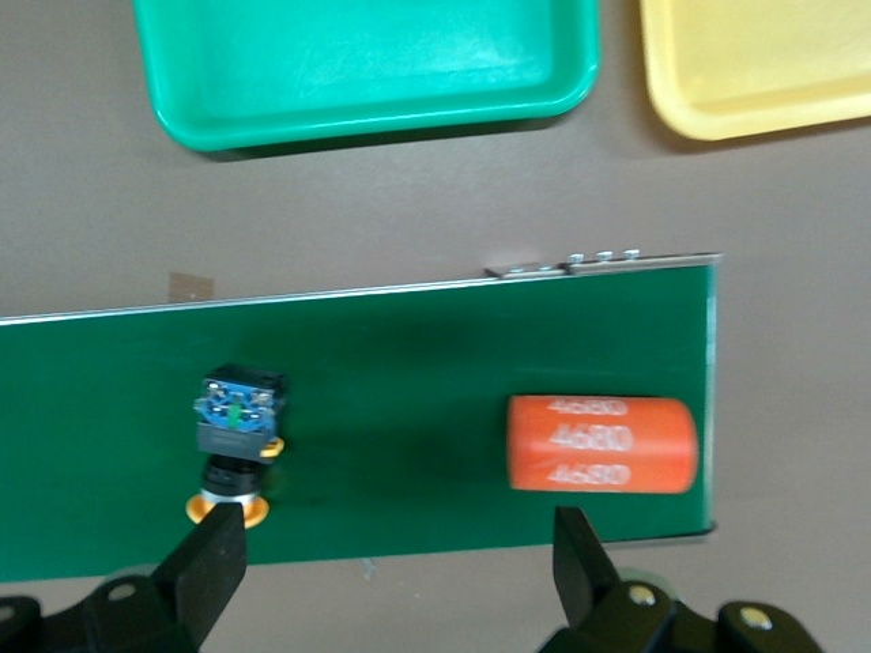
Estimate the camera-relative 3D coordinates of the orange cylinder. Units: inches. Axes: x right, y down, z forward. (2.5, 2.2, 10.2)
